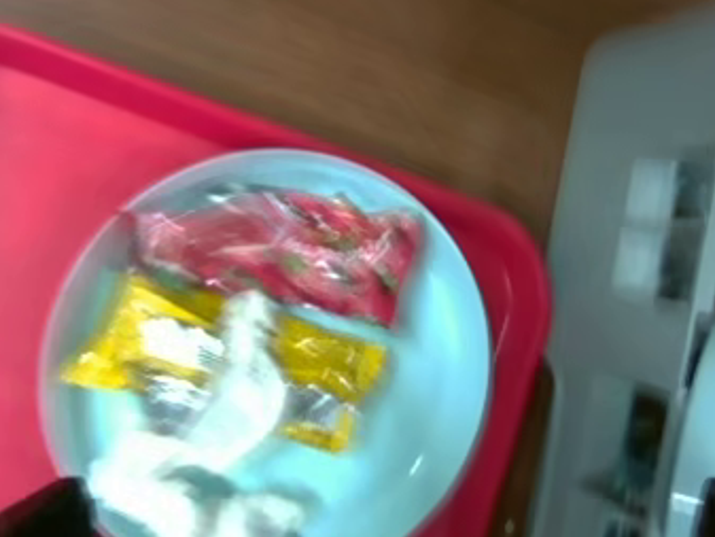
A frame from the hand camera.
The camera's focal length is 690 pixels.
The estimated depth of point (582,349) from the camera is 317 mm.
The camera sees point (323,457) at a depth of 316 mm.
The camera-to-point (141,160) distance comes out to 293 mm.
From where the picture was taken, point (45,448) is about 289 mm away.
